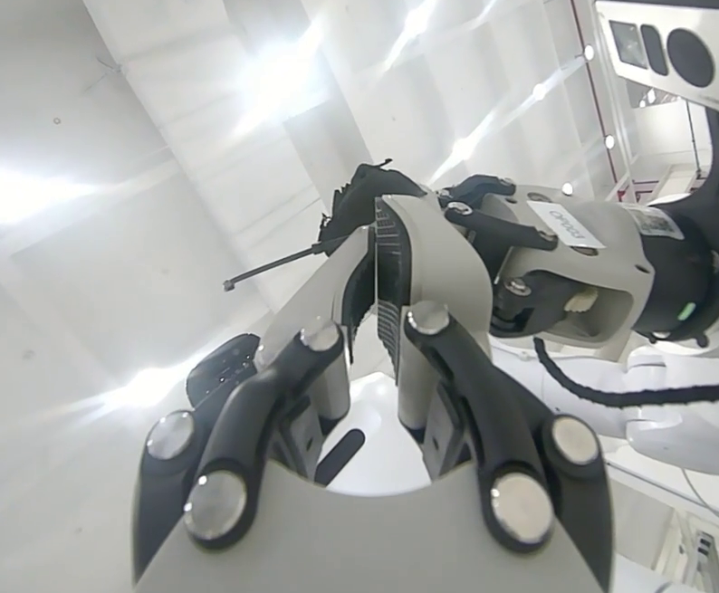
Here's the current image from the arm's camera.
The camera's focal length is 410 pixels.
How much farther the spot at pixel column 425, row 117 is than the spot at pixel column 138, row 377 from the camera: 1.03 m.
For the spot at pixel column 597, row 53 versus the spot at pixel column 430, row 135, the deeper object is the spot at pixel column 597, row 53.
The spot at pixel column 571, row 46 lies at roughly 5.00 m from the camera.
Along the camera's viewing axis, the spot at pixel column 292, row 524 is 0.07 m out.
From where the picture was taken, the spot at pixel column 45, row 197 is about 2.24 m away.
